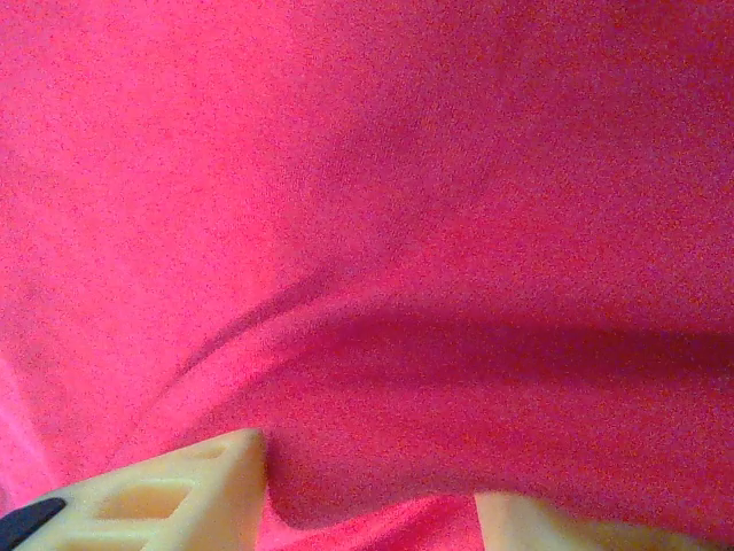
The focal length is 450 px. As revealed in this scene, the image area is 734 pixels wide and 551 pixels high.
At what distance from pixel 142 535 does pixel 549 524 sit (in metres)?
0.05

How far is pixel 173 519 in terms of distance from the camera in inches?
2.32

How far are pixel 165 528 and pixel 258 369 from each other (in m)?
0.06

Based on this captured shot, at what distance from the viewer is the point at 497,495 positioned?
78mm

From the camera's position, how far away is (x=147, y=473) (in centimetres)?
7.1

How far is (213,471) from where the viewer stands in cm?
7.2

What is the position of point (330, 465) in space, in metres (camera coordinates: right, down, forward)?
(-0.007, 0.035, 0.085)

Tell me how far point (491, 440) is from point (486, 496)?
18 mm

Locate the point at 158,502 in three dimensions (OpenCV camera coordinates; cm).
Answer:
(-3.3, 3.5, 7.1)

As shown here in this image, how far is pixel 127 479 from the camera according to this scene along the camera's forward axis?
0.07 meters

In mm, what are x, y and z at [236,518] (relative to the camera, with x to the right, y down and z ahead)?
(-21, 39, 73)

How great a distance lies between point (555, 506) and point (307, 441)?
0.05 metres

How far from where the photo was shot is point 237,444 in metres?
0.08

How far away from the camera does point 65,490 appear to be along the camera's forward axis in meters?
0.07

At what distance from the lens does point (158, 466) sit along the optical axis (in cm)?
7.3

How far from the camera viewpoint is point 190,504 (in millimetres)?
62
